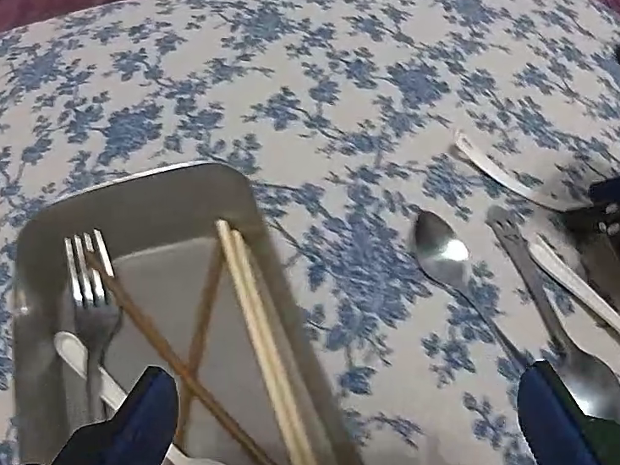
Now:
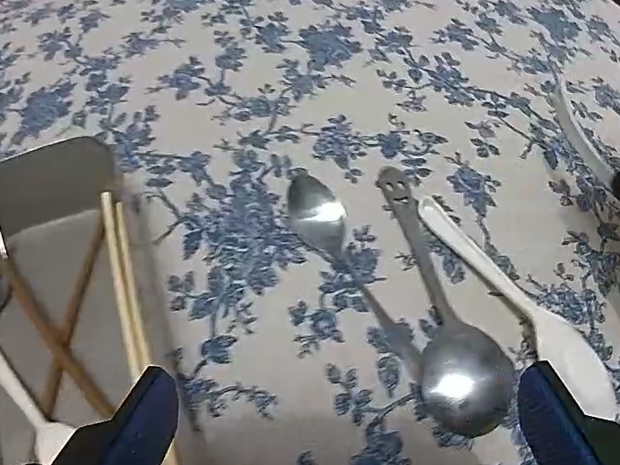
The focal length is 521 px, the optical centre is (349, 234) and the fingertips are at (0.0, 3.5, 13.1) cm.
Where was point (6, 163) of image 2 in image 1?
[119, 185]
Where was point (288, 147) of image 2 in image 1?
[398, 183]
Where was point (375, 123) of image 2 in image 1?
[476, 163]
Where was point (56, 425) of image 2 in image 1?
[193, 461]
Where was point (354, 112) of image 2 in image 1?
[455, 152]
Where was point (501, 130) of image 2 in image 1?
[586, 173]
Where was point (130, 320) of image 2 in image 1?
[265, 350]
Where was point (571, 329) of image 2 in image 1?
out of view
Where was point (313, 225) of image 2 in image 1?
[444, 262]
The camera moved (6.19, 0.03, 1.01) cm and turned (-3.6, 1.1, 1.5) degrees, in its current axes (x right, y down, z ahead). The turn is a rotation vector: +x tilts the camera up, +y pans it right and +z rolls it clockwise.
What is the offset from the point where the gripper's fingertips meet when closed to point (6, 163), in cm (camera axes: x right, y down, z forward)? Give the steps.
Match in image 1: (119, 185)
Lens distortion: too large to triangulate
Depth by eye ≈ 23.3 cm
Right of the camera ≈ -18.3 cm
Down from the camera ≈ -3.8 cm
From the fingertips = (right, down, depth) - fingertips = (-18.3, -3.8, 23.3) - (0.0, 3.5, 13.1) = (-18.3, -7.3, 10.2) cm
Between the fingers? no
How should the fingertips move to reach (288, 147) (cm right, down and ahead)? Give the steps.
Match in image 1: (398, 183)
Lens distortion: small
Without the rotation = (398, 183) rotated by (3.6, -1.1, -1.5) degrees = (386, 149)
Shift in x = 386 - 288 = 98 px
Pixels from centre = 386 - 349 = 37 px
Depth = (focal length * move right - pixels from centre * move ahead) / shift = (521 * 6.19 - 37 * 1.01) / 98 = (3224.99 - 37.37) / 98 = 3187.62 / 98 = 32.5 cm
Right of the camera = (x - centre x) * depth / focal length = (288 - 349) * 32.5 / 521 = -3.8 cm
Down from the camera = (y - centre y) * depth / focal length = (147 - 234) * 32.5 / 521 = -5.4 cm
From the fingertips = (right, down, depth) - fingertips = (-3.8, -5.4, 32.5) - (0.0, 3.5, 13.1) = (-3.8, -8.9, 19.4) cm
Between the fingers? no
